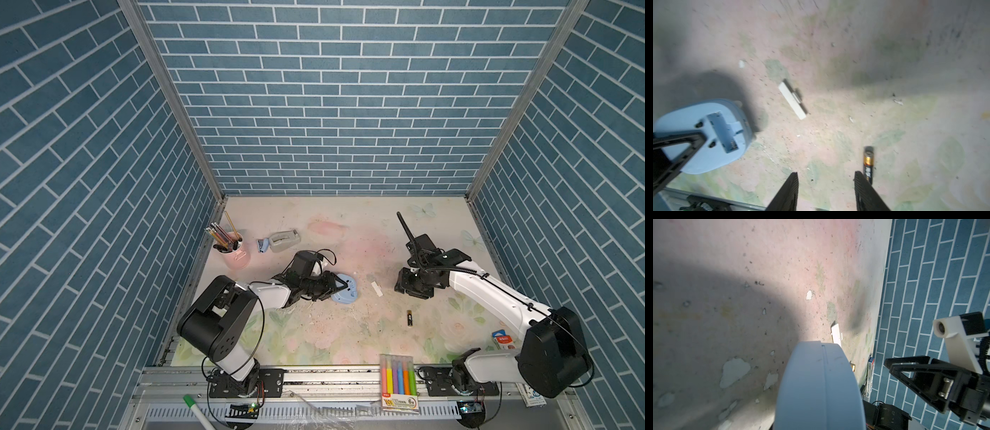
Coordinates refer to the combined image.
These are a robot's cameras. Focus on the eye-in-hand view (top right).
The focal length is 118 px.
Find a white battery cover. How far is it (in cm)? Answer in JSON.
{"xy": [792, 100], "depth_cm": 17.9}
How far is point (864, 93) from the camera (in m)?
0.149
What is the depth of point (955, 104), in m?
0.126
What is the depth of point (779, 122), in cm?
20.1
